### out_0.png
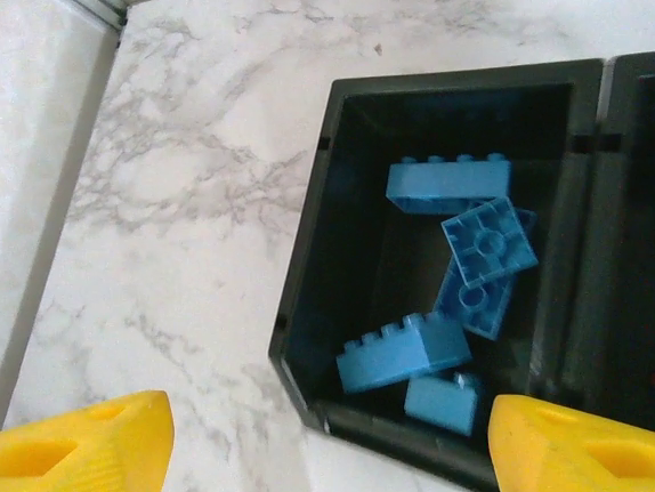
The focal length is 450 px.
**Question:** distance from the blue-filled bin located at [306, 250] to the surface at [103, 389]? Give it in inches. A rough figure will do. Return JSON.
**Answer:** {"result_in": 11}

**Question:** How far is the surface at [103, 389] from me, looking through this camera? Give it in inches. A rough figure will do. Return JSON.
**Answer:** {"result_in": 15}

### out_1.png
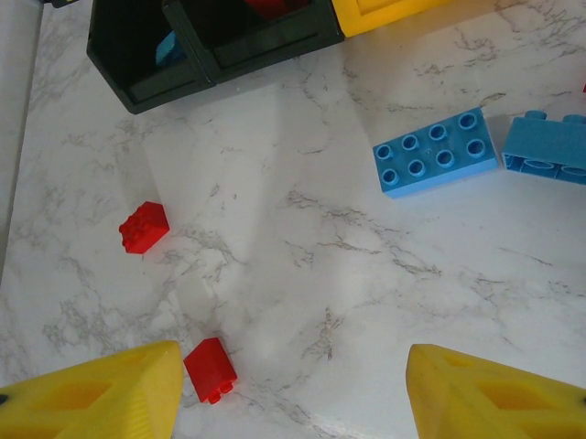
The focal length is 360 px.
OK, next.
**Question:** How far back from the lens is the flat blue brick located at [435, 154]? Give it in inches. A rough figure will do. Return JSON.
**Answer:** {"result_in": 8}

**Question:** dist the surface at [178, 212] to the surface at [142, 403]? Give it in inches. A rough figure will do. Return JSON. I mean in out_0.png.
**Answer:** {"result_in": 13}

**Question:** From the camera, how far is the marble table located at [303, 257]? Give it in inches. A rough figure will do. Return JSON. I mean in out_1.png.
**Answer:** {"result_in": 10}

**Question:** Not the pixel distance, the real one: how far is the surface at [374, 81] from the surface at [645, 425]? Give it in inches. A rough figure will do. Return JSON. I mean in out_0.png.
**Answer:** {"result_in": 8}

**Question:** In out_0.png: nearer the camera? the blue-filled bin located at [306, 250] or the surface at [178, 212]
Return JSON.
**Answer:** {"result": "blue-filled bin located at [306, 250]"}

